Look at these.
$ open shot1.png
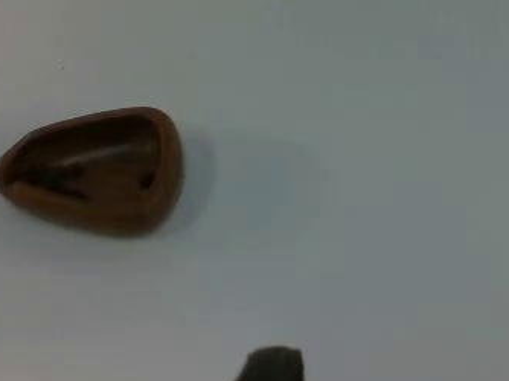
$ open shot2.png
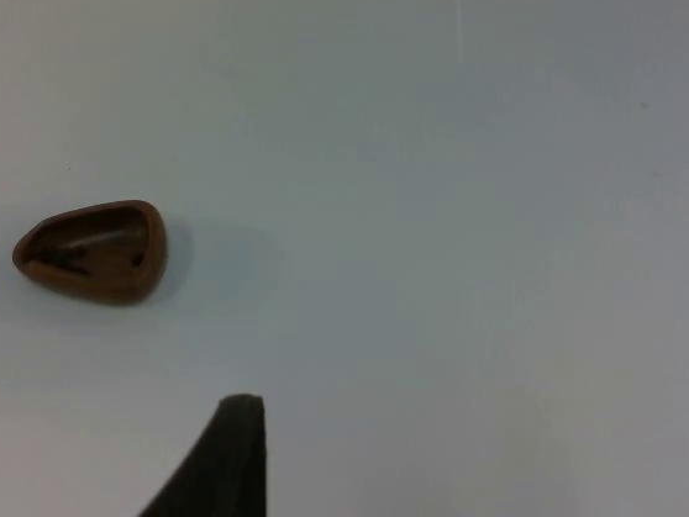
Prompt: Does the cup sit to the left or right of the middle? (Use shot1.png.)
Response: Left

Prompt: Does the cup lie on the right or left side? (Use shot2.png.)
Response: Left

